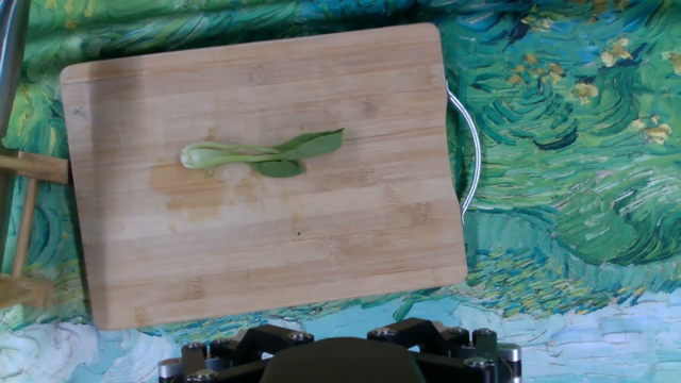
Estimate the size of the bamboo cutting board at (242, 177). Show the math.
Actual size ≈ 32.6 cm
Endpoints: (76, 199), (447, 152)
Size in pixels = √((447 − 76)² + (199 − 152)²) = 374 px
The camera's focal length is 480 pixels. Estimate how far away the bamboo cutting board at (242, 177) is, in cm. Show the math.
Depth = focal length × actual size ÷ size in pixels = 480 × 32.6 ÷ 374 = 41.8 cm
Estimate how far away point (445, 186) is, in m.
0.43
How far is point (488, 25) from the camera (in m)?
0.44
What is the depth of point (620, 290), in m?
0.45
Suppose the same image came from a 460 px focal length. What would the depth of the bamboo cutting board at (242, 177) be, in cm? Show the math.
Depth = focal length × actual size ÷ size in pixels = 460 × 32.6 ÷ 374 = 40.1 cm
